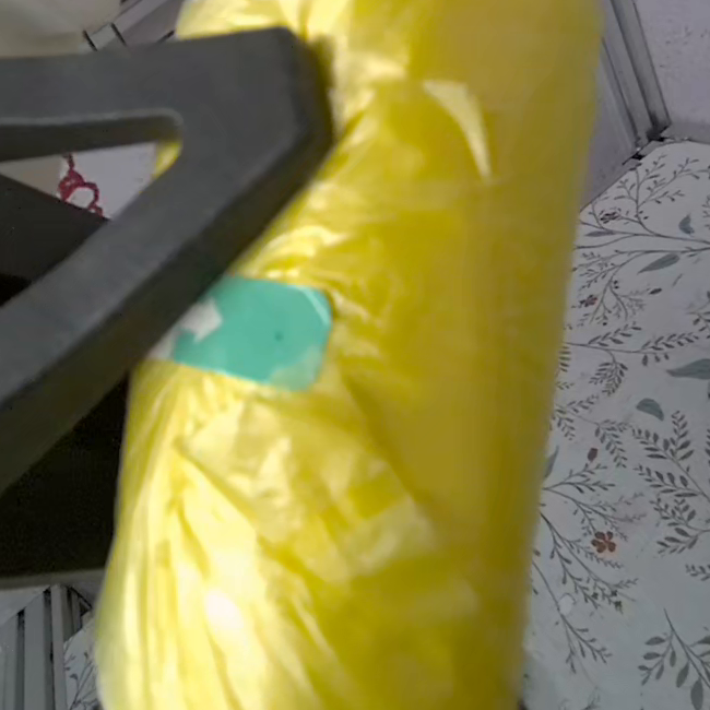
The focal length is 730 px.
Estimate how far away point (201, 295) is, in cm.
8.0
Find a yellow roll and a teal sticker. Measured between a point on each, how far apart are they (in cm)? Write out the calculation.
Yellow roll: at (265, 511), depth ≈ 7.0 cm
Teal sticker: at (259, 329), depth ≈ 7.5 cm
Offset in the image plane ≈ 1.6 cm
Depth offset = 7.5 − 7.0 = 0.5 cm
Straight-line distance = √(offset in the image plane² + depth offset²) = √(1.6² + 0.5²) = 1.7 cm
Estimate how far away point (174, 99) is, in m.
0.084
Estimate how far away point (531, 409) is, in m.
0.075
